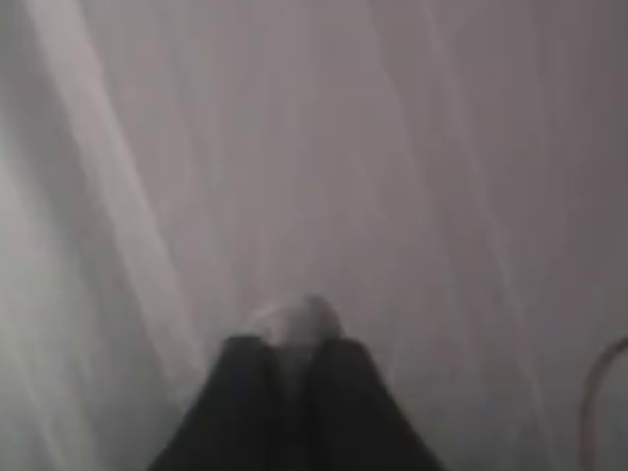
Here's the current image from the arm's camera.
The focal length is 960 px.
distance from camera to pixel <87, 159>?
About 488mm
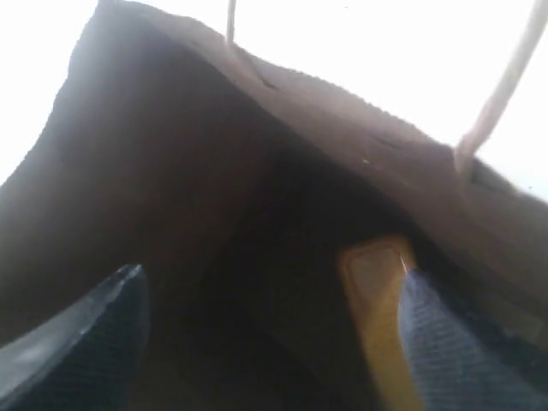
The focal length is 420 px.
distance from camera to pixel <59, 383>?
About 65mm
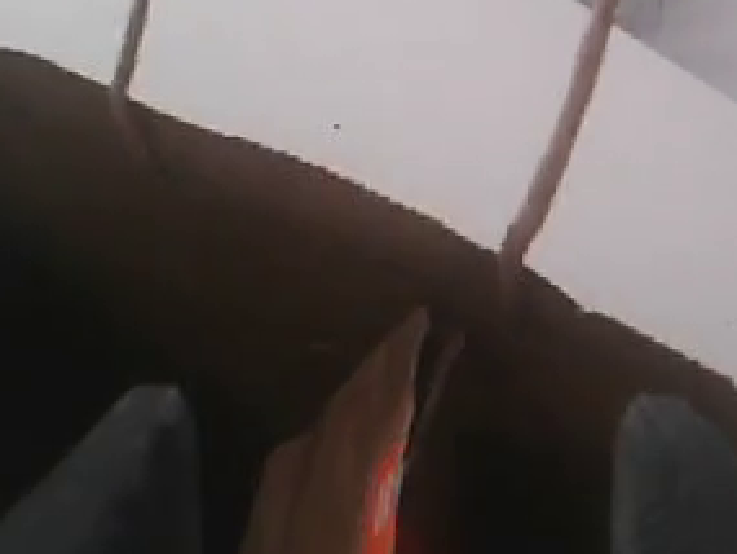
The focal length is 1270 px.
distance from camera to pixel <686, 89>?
About 571mm
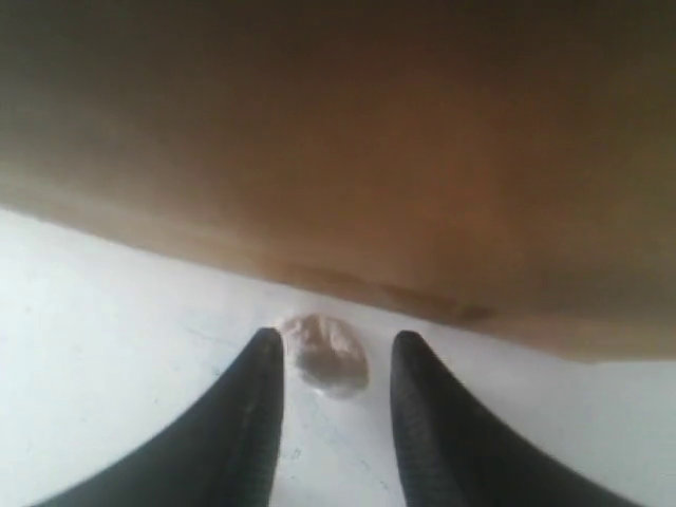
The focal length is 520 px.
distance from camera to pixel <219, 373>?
About 139mm
